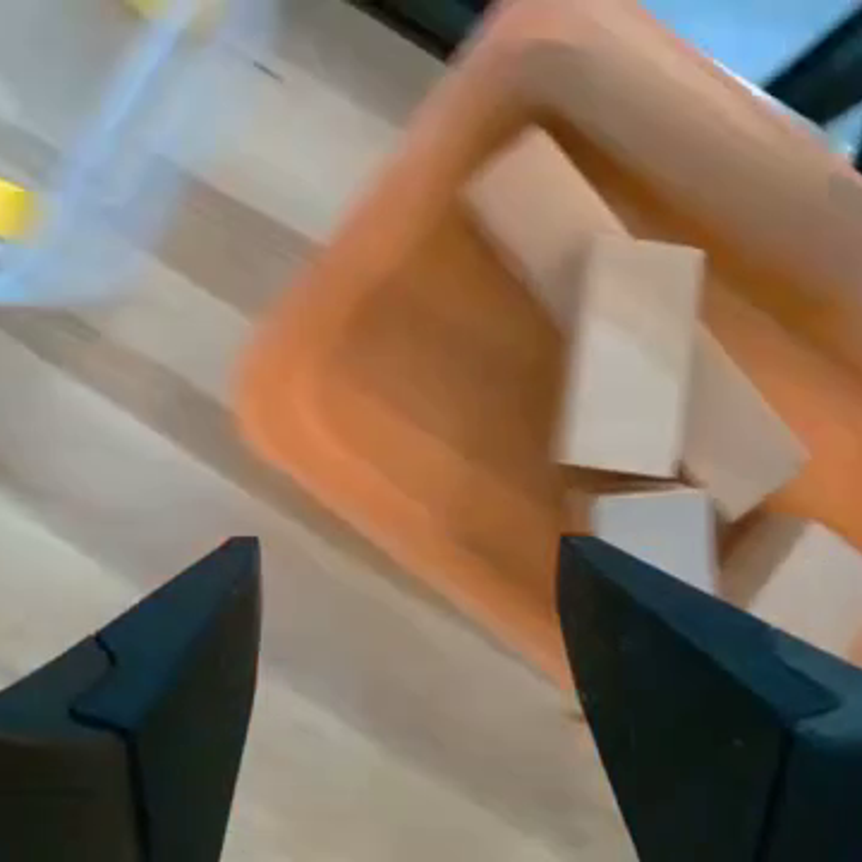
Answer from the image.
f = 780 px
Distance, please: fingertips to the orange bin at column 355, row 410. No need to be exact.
approx. 13 centimetres
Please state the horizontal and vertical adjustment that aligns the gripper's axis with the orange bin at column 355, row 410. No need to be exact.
left by 1 centimetre, down by 2 centimetres
